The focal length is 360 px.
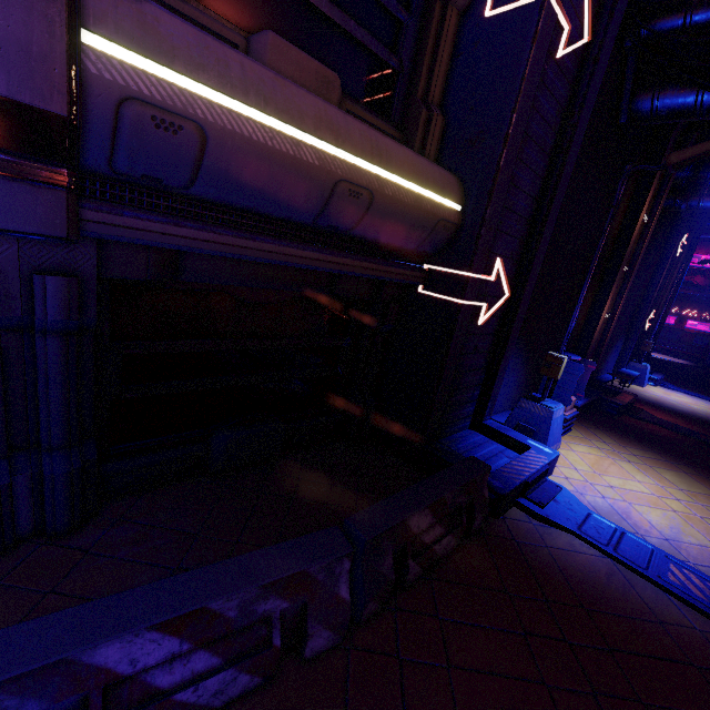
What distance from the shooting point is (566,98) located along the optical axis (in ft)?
19.4

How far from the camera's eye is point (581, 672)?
3.31 metres

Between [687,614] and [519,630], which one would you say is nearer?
[519,630]

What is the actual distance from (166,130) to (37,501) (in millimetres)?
3651

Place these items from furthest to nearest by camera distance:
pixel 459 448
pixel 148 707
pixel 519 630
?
pixel 459 448 > pixel 519 630 > pixel 148 707

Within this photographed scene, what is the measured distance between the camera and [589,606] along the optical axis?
4.05 metres

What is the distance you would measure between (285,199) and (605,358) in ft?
57.5

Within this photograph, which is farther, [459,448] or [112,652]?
[459,448]

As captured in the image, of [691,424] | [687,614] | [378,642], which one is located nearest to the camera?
[378,642]

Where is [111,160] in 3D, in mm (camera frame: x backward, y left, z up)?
(-2602, 1785, 1427)

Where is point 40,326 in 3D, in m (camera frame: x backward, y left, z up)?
(-3.05, 2.70, 0.24)

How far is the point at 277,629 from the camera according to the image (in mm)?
2721

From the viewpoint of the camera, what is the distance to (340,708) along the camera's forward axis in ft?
8.84

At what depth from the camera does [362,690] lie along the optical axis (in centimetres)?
283

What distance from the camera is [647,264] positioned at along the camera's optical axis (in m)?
15.5

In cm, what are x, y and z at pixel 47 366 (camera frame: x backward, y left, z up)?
(-323, 280, -11)

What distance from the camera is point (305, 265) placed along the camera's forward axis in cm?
418

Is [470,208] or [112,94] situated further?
[470,208]

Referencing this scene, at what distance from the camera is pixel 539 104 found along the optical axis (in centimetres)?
544

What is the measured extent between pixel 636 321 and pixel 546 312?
12.4 metres

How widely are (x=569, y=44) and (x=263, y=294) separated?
19.9 feet

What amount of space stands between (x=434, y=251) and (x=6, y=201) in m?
4.83

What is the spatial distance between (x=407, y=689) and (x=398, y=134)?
646 cm
